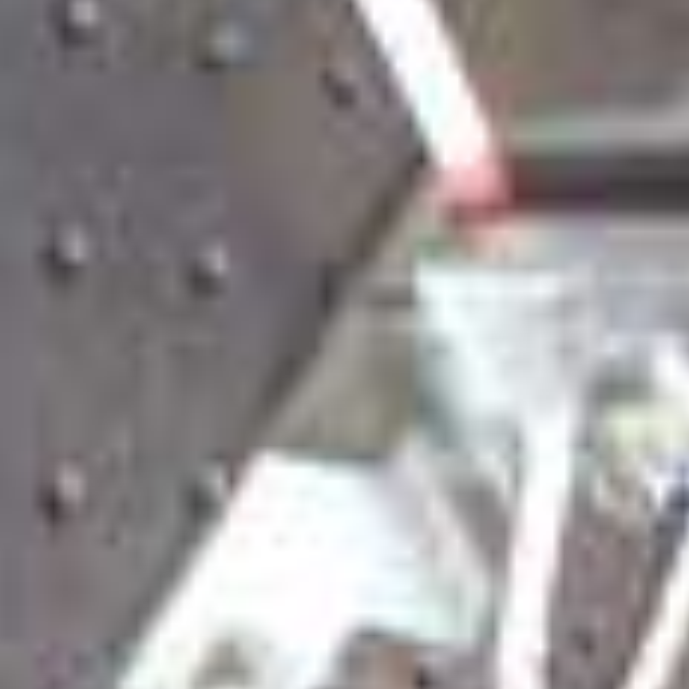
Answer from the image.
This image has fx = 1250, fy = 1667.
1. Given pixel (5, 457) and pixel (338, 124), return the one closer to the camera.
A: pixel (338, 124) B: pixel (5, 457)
B
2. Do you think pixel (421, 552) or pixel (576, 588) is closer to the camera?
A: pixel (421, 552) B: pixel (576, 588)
A
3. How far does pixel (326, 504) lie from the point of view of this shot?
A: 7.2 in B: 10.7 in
A
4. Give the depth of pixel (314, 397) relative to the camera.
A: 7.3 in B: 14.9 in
A
